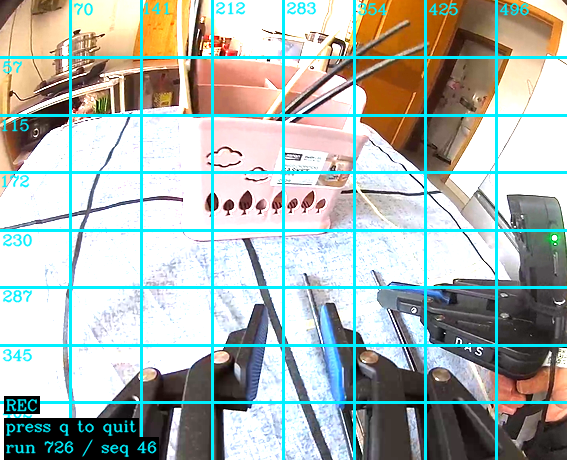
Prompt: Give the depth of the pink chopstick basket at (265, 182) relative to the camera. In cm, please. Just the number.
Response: 18.5

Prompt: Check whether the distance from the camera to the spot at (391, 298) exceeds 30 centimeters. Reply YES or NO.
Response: NO.

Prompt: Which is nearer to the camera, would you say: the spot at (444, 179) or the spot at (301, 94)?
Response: spot at (301, 94)

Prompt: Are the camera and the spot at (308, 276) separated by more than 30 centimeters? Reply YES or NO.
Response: NO.

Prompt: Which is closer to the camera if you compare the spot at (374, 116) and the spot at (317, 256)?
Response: spot at (317, 256)

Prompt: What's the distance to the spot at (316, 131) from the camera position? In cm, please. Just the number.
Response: 15.9

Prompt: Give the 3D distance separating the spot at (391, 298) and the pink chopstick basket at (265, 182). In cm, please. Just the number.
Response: 13.8

